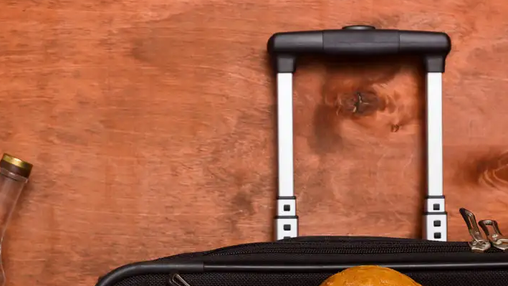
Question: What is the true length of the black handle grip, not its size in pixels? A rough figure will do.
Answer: 0.16 m.

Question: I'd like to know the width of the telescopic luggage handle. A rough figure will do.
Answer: 0.15 m.

